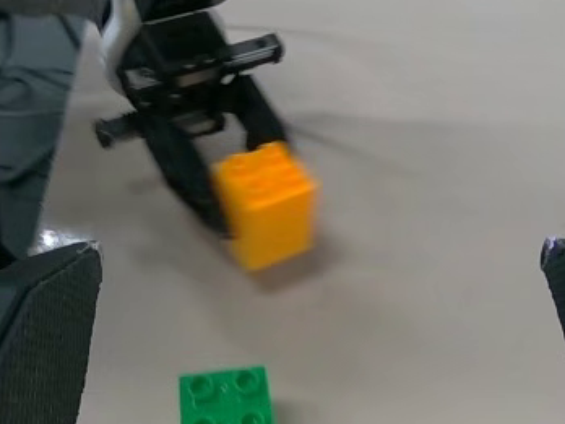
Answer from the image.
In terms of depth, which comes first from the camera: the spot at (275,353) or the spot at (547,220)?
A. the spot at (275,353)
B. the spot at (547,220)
A
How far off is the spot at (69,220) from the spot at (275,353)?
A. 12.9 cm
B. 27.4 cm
A
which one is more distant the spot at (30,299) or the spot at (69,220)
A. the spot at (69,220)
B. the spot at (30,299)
A
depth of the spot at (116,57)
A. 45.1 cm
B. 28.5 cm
B
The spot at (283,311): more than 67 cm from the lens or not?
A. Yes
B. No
B
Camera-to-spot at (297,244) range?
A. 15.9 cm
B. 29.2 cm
B
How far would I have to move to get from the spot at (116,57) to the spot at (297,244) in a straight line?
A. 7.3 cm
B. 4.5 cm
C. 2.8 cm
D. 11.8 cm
D
